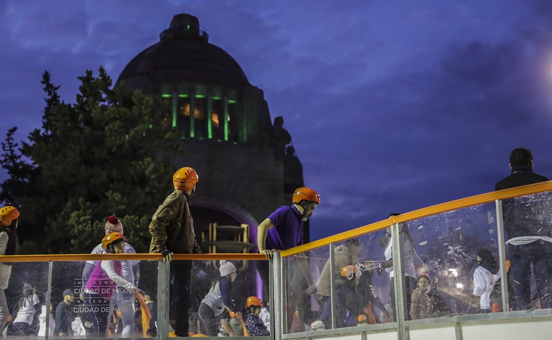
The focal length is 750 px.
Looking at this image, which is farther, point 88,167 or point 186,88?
point 186,88

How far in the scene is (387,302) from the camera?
24.3ft

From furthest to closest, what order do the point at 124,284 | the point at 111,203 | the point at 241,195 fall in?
the point at 241,195
the point at 111,203
the point at 124,284

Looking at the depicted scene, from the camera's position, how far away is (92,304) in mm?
9333

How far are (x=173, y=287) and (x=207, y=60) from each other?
35.6m

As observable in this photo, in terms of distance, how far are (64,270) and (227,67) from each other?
3616 centimetres

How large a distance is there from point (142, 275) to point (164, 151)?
1944cm

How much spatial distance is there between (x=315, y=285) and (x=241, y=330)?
137 centimetres

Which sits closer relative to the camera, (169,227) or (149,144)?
(169,227)

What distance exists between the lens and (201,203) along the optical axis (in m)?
40.8

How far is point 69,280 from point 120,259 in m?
0.69

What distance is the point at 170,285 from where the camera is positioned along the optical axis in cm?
936

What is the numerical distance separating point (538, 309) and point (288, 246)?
4091 millimetres

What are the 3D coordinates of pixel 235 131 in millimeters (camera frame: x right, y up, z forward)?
(-2314, 2181, 42710)

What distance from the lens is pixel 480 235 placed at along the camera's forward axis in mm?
6532

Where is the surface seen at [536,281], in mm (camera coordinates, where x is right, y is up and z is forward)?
(2118, -905, 6139)

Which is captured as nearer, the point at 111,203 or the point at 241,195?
the point at 111,203

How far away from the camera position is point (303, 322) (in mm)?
8777

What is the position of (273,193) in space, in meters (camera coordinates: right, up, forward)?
(-0.16, -1.30, 40.90)

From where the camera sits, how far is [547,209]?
20.3 feet

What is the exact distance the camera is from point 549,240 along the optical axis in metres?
6.12

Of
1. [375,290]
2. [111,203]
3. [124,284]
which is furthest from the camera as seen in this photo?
[111,203]

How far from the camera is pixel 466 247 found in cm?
662
